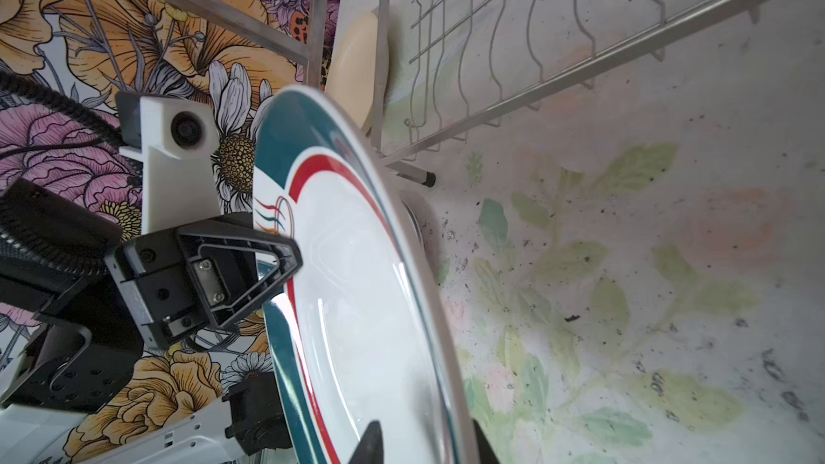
I need to line up with the painted plate at pixel 322,186. How far sideways in centimetres? Digits only. Positive means right.
-4.0
In the direction the gripper is pointing, how far off is the painted plate at pixel 322,186 in centimetres? Digits only.
7.0
I'd like to know the vertical offset, gripper frame, from my fingers' line to the painted plate at pixel 322,186. Measure in centimetres. Digits only. Count down as positive.
-5.3
